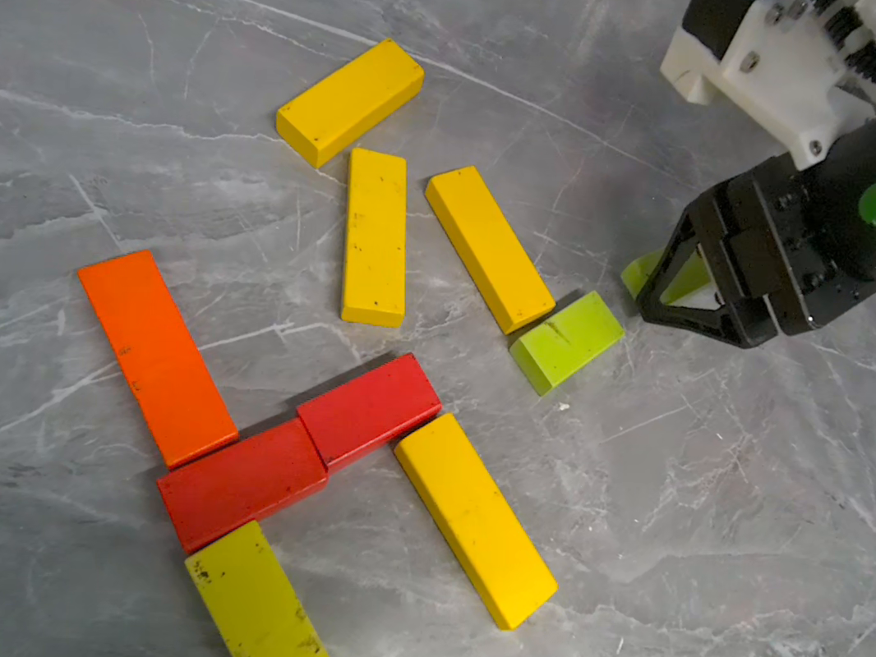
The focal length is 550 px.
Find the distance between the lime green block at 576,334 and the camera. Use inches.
11.7 in
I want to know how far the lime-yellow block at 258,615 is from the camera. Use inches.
8.2 in
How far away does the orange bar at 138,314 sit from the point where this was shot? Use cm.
23.1 cm
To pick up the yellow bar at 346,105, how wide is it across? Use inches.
1.4 in
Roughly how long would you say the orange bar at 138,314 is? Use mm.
90 mm
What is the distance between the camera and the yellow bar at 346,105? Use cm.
30.1 cm
